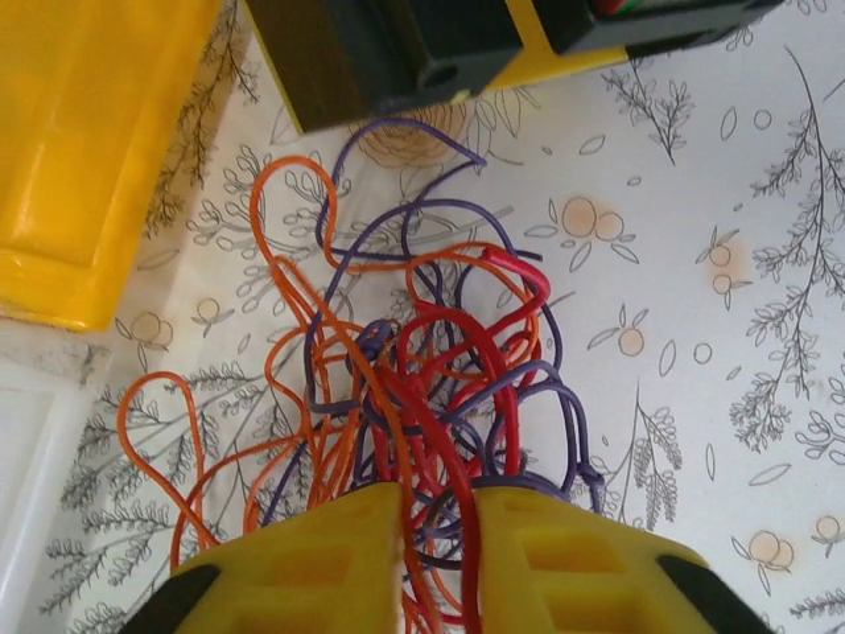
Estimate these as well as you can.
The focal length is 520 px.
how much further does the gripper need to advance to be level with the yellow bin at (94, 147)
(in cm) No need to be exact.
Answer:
7
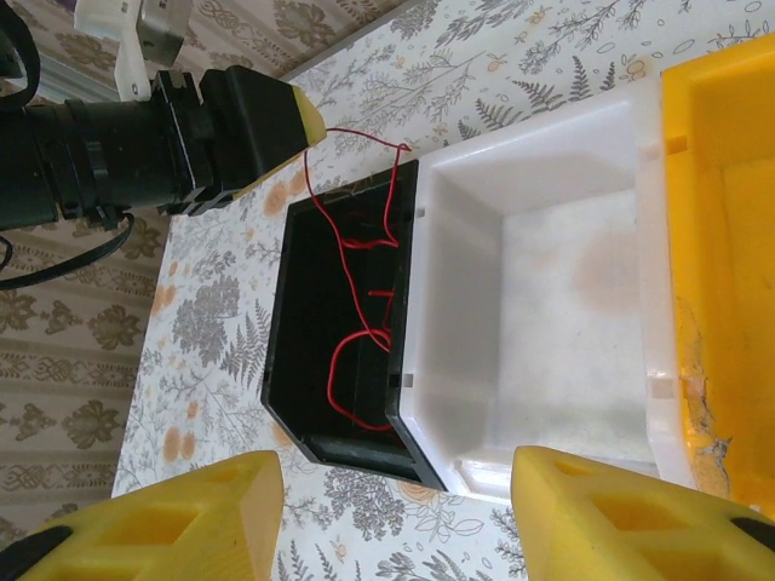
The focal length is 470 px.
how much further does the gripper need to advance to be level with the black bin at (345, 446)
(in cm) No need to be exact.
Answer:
16
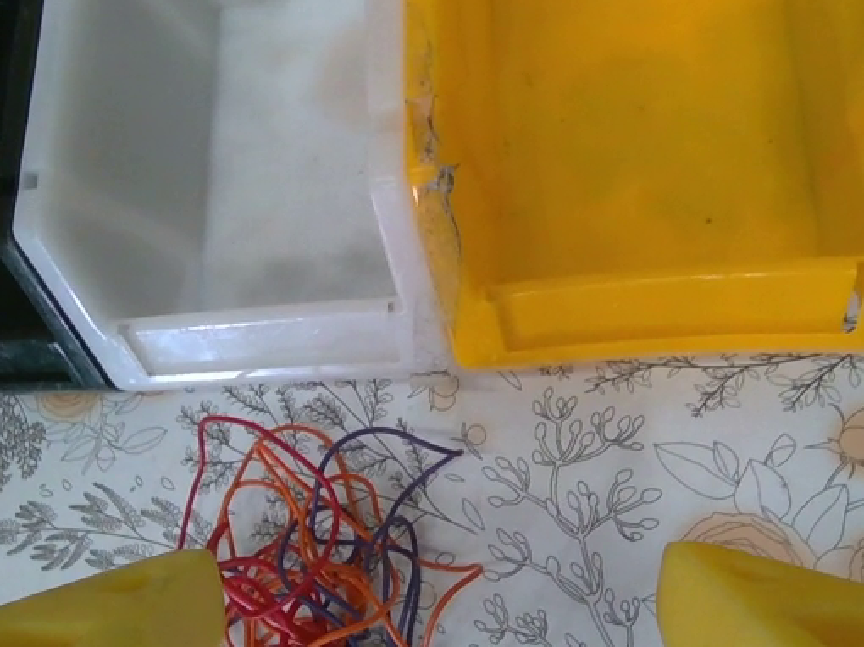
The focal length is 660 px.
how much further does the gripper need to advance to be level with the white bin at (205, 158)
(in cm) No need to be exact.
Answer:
21
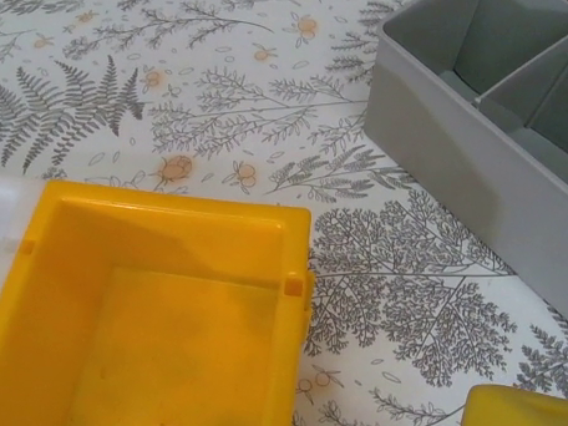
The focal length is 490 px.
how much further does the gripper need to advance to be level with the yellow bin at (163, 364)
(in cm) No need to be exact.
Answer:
13
